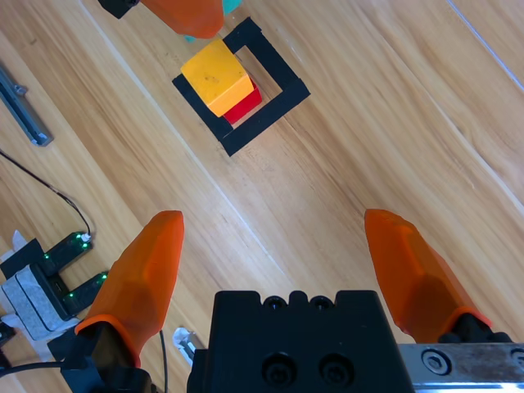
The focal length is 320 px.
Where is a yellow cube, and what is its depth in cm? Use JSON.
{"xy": [214, 71], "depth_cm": 24.9}
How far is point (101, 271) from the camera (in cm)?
34.5
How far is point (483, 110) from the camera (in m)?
0.30
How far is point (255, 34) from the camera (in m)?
0.32
